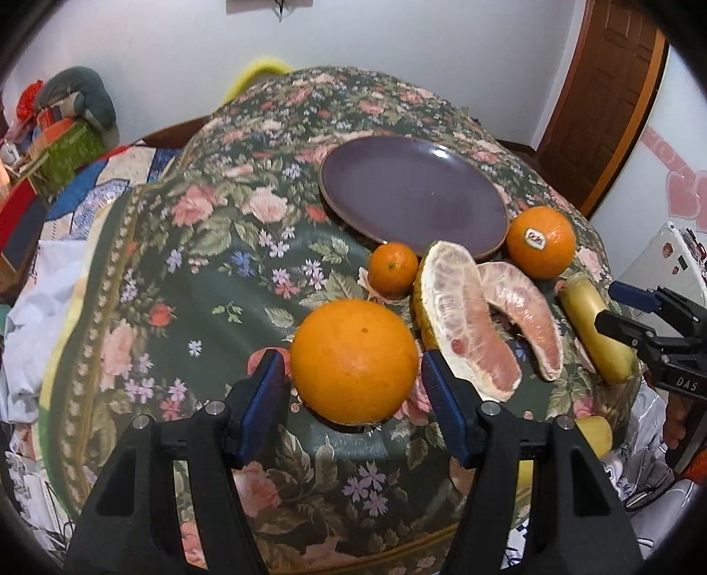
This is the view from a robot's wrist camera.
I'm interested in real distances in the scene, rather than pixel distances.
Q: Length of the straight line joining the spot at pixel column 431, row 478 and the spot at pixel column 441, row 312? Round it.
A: 9 centimeters
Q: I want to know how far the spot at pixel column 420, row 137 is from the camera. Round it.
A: 37 centimeters
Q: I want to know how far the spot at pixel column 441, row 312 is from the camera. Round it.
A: 15 centimeters
